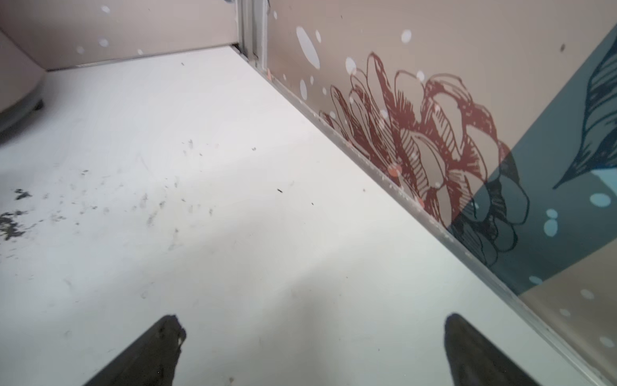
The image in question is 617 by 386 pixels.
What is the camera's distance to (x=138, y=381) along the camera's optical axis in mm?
77

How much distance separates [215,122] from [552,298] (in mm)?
378

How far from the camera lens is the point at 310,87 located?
411 millimetres

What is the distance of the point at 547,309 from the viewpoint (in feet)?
0.85

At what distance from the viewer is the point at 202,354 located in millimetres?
168

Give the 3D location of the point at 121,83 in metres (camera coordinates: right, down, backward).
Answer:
(-0.235, -0.129, -0.331)

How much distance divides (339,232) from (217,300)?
0.11 metres

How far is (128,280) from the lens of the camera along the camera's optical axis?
188 millimetres

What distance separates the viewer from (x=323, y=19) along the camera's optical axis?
0.33m

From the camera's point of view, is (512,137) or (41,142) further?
(41,142)

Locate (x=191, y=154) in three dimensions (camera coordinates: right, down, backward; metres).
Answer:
(-0.119, -0.037, -0.271)

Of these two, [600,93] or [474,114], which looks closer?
[600,93]

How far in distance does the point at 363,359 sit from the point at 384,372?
0.55 inches

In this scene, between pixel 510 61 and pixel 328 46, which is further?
pixel 328 46

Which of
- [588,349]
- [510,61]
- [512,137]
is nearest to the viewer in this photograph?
[510,61]

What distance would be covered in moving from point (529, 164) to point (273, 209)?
217 mm

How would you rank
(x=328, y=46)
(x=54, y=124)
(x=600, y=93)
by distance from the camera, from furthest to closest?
1. (x=328, y=46)
2. (x=54, y=124)
3. (x=600, y=93)

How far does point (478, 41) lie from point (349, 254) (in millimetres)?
191

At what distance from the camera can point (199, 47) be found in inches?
17.51

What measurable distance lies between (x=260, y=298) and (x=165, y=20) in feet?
1.37

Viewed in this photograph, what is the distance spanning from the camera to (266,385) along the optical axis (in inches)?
6.42

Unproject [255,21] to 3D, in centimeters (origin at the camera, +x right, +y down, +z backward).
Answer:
(-9.1, -27.9, -44.9)

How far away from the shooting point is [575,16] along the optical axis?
0.521 feet
